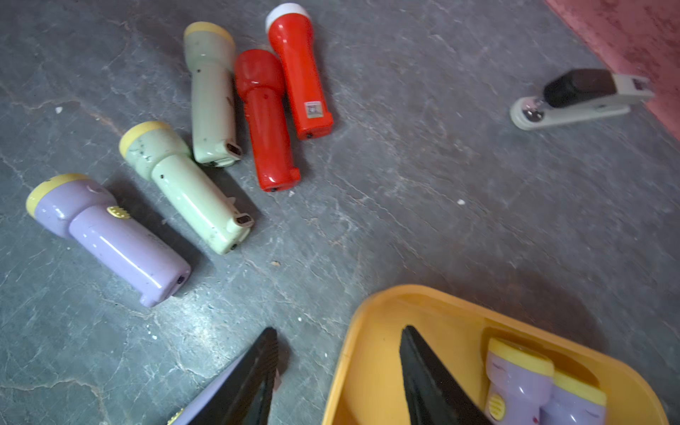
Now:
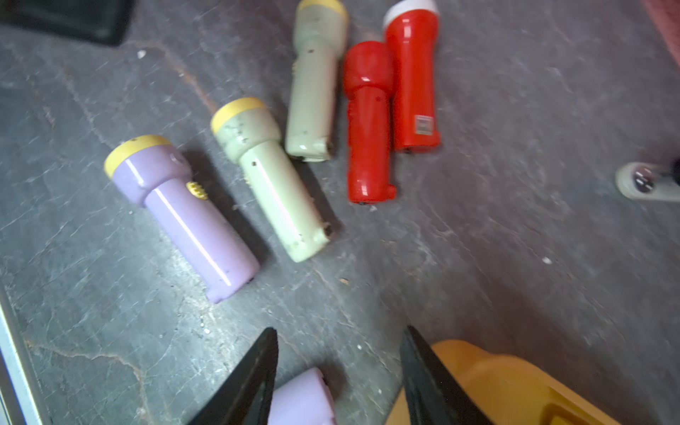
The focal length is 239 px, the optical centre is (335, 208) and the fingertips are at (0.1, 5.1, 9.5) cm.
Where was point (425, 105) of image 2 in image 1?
[311, 92]
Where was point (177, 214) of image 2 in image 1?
[99, 235]
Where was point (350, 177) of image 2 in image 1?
[257, 170]
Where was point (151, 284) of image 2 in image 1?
[97, 307]
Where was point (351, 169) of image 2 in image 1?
[256, 162]
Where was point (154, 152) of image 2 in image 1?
[69, 186]
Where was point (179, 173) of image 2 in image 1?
[97, 201]
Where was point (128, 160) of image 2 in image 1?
[45, 199]
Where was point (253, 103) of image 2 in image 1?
[152, 125]
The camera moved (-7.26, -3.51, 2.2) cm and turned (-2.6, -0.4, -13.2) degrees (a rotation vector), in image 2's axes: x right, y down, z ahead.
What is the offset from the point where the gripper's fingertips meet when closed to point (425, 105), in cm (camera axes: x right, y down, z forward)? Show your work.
Match in image 1: (311, 92)
Lens distortion: small
Corrected for the turn = (311, 92) rotated by (2.6, 0.4, 13.2) degrees = (341, 76)
Parallax in x = 341 - 425 = -84 px
Pixels from centre = 341 - 335 = 6 px
Depth = (focal length · move right - pixels from centre · move ahead) / parallax = (239 · (-7.26) - 6 · 2.2) / (-84) = (-1735.14 - 13.2) / (-84) = -1748.34 / (-84) = 20.8 cm
Right of the camera ≈ 7.9 cm
Down from the camera ≈ -8.4 cm
From the fingertips = (right, down, depth) - fingertips = (7.9, -8.4, 20.8) - (0.1, 5.1, 9.5) = (7.8, -13.5, 11.3) cm
Would closing now pinch that exact spot? no
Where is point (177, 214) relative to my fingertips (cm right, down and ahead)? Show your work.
Match in image 1: (99, 235)
Lens distortion: small
Corrected for the turn = (99, 235) rotated by (2.6, 0.4, 13.2) degrees = (103, 170)
Parallax in x = 103 - 177 = -74 px
Pixels from centre = 103 - 335 = -232 px
Depth = (focal length · move right - pixels from centre · move ahead) / parallax = (239 · (-7.26) - (-232) · 2.2) / (-74) = (-1735.14 - (-510.4)) / (-74) = -1224.74 / (-74) = 16.6 cm
Right of the camera = (x - centre x) · depth / focal length = (177 - 335) · 16.6 / 239 = -11.0 cm
Down from the camera = (y - centre y) · depth / focal length = (214 - 208) · 16.6 / 239 = 0.4 cm
From the fingertips = (right, down, depth) - fingertips = (-11.0, 0.4, 16.6) - (0.1, 5.1, 9.5) = (-11.1, -4.7, 7.1) cm
Would closing now pinch that exact spot? no
